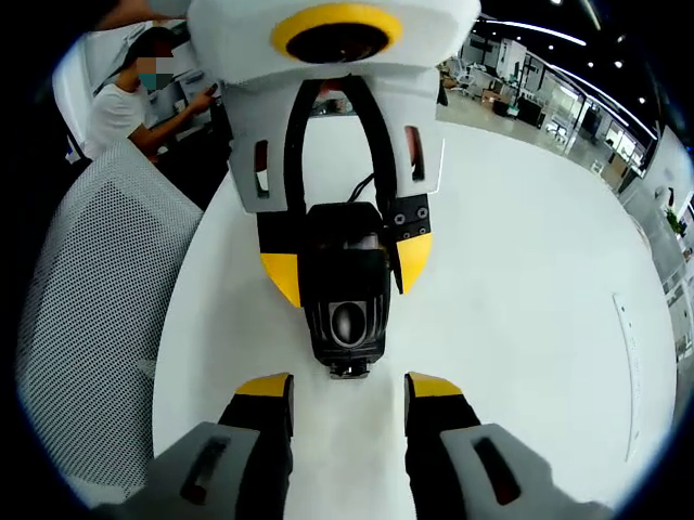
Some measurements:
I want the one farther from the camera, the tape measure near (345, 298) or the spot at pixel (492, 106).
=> It would be the spot at pixel (492, 106).
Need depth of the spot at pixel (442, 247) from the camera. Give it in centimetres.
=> Close to 20.9 cm.
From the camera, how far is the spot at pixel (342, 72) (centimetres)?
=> Around 6.6 cm.
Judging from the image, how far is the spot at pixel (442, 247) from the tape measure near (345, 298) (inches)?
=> They're about 5.6 in apart.
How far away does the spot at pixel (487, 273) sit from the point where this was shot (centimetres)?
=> 19.3 cm or so.
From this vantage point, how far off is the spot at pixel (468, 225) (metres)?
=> That's 0.226 m.
